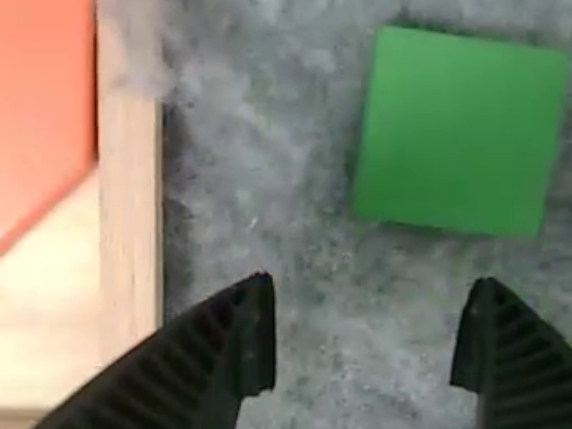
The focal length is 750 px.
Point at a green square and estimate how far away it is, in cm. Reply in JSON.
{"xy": [461, 130], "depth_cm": 14.5}
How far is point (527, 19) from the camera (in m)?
0.152
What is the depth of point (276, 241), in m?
0.157
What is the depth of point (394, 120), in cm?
14.5
